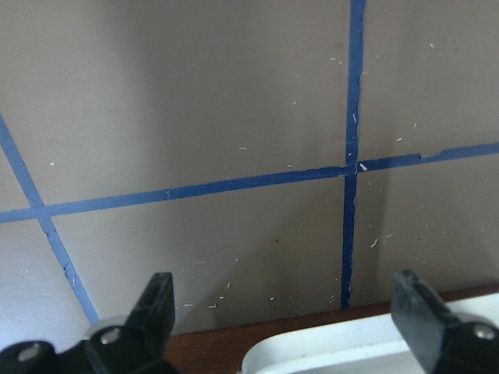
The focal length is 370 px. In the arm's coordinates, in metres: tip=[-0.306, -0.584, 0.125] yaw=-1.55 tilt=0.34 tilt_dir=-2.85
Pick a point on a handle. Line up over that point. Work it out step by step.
Handle: at (350, 355)
Where the gripper would land: (258, 152)
Gap right in the picture ~ 0.041 m
Gap up in the picture ~ -0.072 m
Picture right, in the arm's axes = (cos(yaw), sin(yaw)) = (cos(-1.55), sin(-1.55)) = (0.021, -1.000)
Picture up, in the arm's axes = (-sin(yaw), cos(yaw)) = (1.000, 0.021)
Move = gap right * picture right + gap up * picture up = 0.041 * (0.021, -1.000) + (-0.072) * (1.000, 0.021) = (-0.071, -0.043) m
New position = tip + move = (-0.306, -0.584) + (-0.071, -0.043) = (-0.377, -0.627) m
Distance to move = sqrt((-0.071)**2 + (-0.043)**2) = 0.083 m
Lined up already (within 0.02 m)? 0.083 >= 0.02, so no
